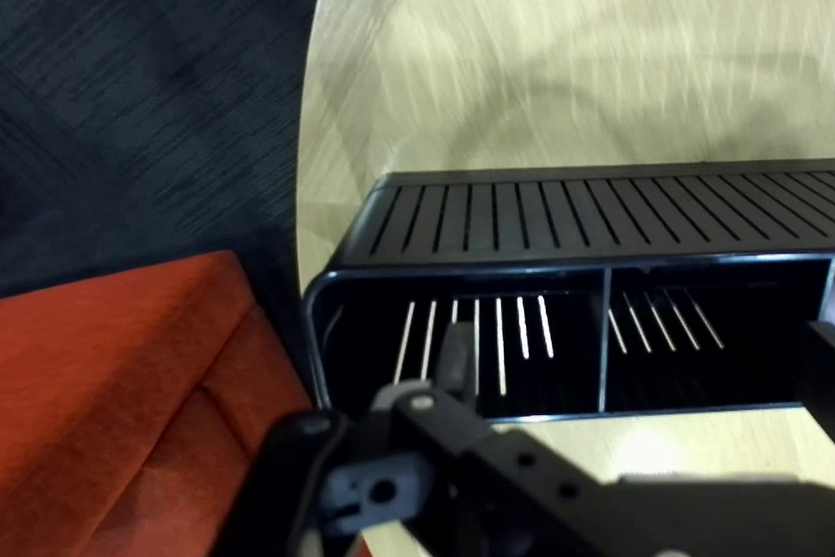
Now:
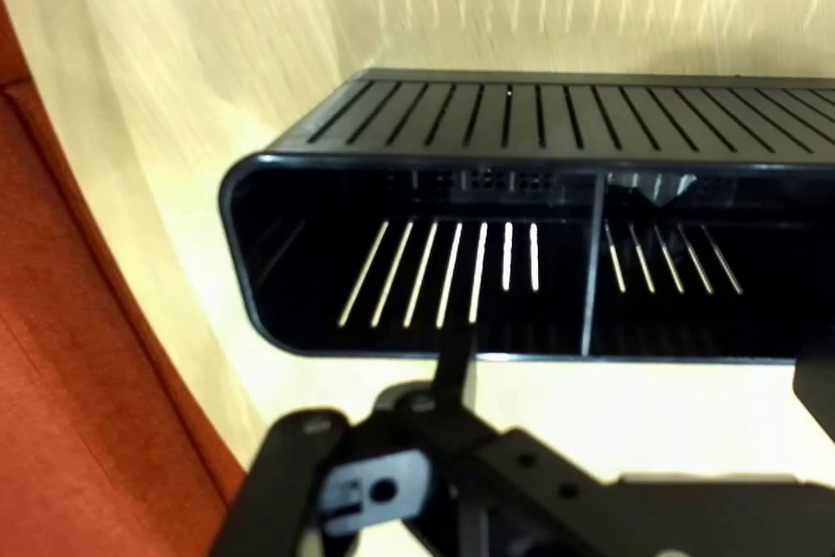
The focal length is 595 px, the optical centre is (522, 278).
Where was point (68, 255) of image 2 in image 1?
hidden
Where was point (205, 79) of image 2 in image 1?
hidden
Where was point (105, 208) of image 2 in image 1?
[378, 546]
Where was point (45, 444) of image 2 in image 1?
out of view
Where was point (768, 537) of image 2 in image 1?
on the gripper
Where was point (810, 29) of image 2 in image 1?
hidden
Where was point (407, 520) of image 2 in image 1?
on the gripper
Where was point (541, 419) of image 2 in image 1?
out of view
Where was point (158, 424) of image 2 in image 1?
out of view
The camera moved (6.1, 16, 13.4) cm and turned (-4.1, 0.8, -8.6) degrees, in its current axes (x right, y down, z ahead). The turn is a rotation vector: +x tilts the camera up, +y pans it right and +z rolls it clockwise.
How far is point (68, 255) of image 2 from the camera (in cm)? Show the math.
Match in image 1: hidden, so can't triangulate
Depth ≈ 47.8 cm
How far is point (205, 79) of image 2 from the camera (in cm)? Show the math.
Match in image 1: hidden, so can't triangulate
Depth ≈ 22.9 cm
